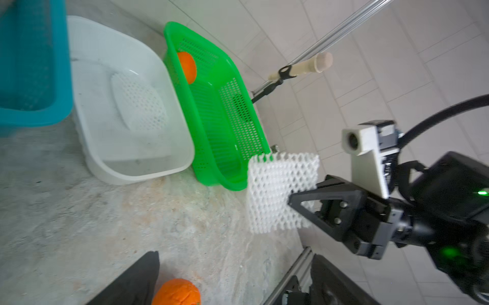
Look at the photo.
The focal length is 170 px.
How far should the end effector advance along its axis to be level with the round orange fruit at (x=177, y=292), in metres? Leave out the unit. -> 0.066
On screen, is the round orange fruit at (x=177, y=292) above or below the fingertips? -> below
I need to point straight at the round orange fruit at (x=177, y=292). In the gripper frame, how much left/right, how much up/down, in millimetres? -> left by 80 / down by 163
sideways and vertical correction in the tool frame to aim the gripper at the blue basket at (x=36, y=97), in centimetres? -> left by 20.5 / up by 6.3
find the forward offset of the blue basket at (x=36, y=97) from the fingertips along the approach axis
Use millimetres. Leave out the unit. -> 121
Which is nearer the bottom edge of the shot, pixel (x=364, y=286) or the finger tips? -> pixel (x=364, y=286)
